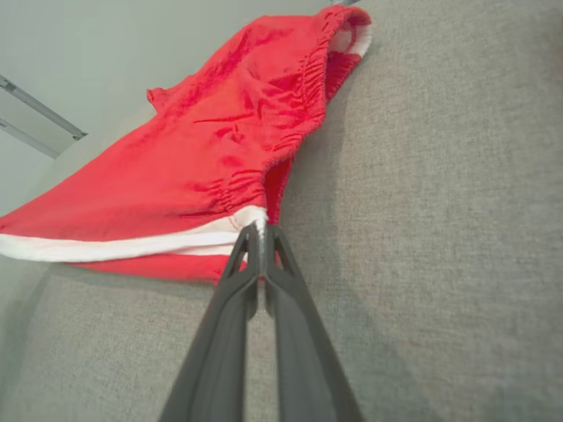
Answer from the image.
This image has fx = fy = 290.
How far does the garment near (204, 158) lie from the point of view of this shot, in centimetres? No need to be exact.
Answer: 18 centimetres
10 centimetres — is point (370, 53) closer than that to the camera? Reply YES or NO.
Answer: NO
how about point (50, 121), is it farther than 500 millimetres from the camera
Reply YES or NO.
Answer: YES
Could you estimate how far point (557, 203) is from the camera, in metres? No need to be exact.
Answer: 0.10 metres
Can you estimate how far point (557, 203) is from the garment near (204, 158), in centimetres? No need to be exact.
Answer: 17 centimetres
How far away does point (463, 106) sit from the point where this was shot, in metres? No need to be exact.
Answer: 0.13 metres
